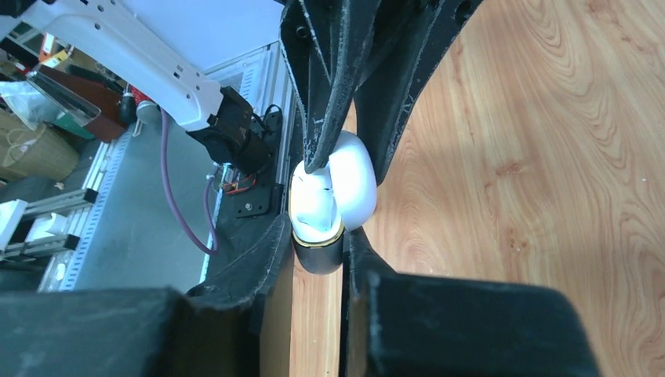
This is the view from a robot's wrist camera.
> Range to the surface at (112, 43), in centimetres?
34.0 cm
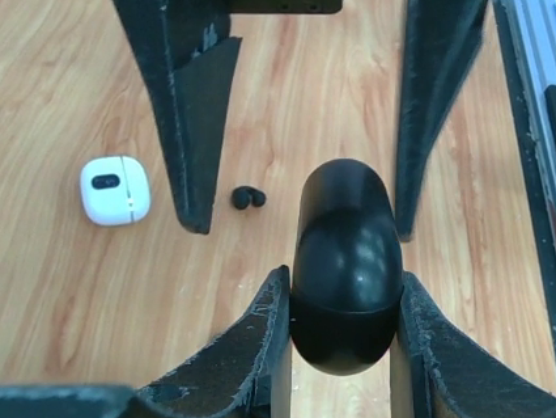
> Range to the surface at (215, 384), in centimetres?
7.8 cm
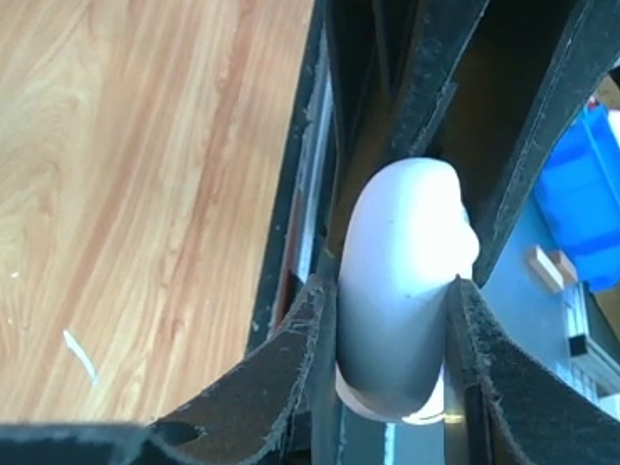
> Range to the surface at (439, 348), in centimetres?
13.3 cm
